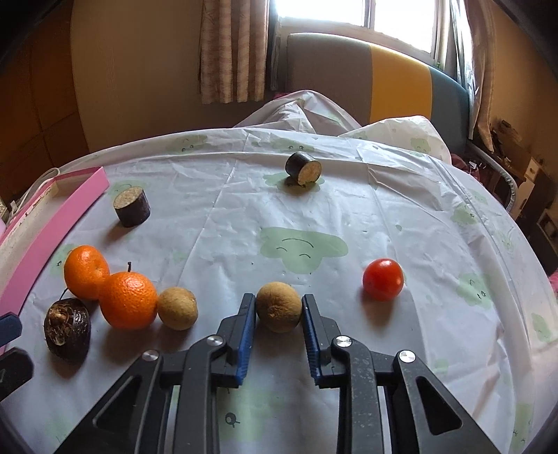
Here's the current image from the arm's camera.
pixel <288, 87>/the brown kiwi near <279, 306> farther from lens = pixel <288, 87>
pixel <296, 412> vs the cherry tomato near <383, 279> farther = cherry tomato near <383, 279>
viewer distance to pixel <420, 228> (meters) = 0.187
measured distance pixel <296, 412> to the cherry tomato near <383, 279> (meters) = 0.093
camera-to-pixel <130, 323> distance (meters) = 0.092
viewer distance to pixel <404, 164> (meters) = 0.282
